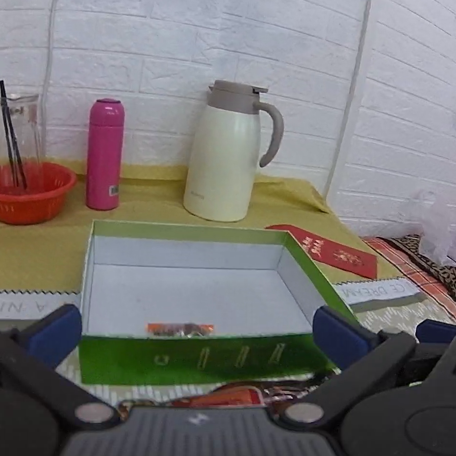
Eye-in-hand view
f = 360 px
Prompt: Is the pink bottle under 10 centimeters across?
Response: Yes.

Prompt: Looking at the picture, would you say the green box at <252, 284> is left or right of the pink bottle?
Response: Right.

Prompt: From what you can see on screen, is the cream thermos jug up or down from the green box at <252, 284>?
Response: Up.

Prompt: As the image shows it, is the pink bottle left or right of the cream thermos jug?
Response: Left.

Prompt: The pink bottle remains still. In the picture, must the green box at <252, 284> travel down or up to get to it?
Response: Up.

